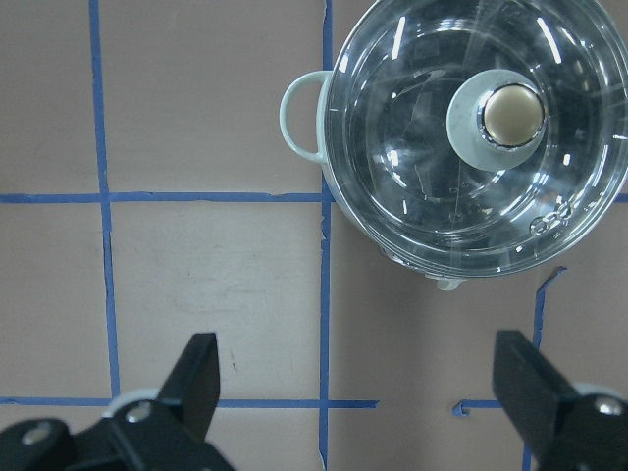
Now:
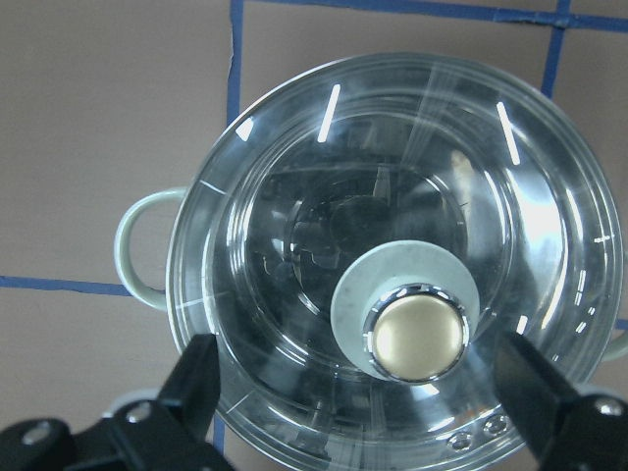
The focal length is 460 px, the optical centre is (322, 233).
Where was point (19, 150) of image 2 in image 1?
[165, 92]
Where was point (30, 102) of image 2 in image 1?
[174, 54]
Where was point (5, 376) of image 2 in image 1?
[150, 279]
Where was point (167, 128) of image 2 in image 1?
[278, 66]
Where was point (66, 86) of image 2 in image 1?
[201, 40]
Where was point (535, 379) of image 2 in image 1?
on the gripper
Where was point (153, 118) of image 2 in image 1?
[267, 59]
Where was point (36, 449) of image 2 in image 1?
on the gripper
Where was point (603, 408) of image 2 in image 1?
on the gripper
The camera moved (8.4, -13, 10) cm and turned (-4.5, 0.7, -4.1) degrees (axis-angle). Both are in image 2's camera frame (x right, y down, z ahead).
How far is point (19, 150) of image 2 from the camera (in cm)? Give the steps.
Match in image 1: (165, 92)
Lens distortion: small
Corrected for the turn = (165, 92) rotated by (4.5, -0.7, 4.1) degrees = (166, 39)
Shift in x = 166 - 19 = 147 px
Pixels from centre = 166 - 322 = -156 px
Depth = (focal length × move right - pixels from centre × move ahead) / shift = (460 × 8.4 - (-156) × 10) / 147 = (3864 - (-1560)) / 147 = 5424 / 147 = 36.9 cm
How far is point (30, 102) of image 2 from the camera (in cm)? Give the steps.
Match in image 1: (174, 54)
Lens distortion: small
Corrected for the turn = (174, 54) rotated by (4.5, -0.7, 4.1) degrees = (177, -1)
Shift in x = 177 - 30 = 147 px
Pixels from centre = 177 - 322 = -145 px
Depth = (focal length × move right - pixels from centre × move ahead) / shift = (460 × 8.4 - (-145) × 10) / 147 = (3864 - (-1450)) / 147 = 5314 / 147 = 36.1 cm
